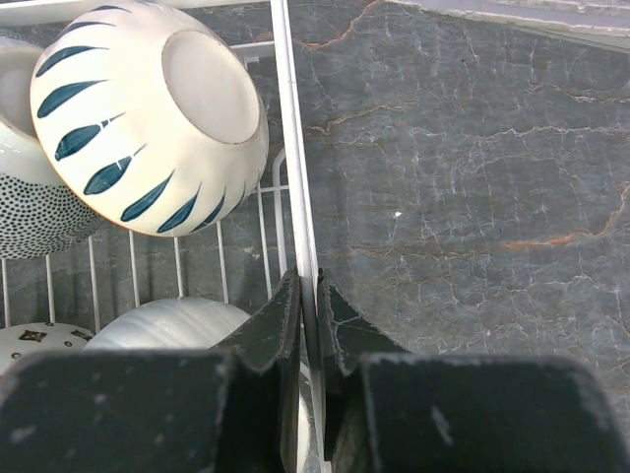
Query: Find the depth of the spot at x=52, y=216. (in metres) Number only.
Result: 0.18
Query: Roughly how far is the spot at x=32, y=328 from the blue-leaf bowl at x=148, y=118 in the actual scene? (in metres) Number only.
Result: 0.14
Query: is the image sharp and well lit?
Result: Mostly sharp and evenly lit, though the dark gripper shows little detail.
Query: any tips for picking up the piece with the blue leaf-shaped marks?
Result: Grip it gently by the rim and lift it clear of the rack without knocking its neighbours, since it looks breakable.
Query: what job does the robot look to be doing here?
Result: handling a dish rack
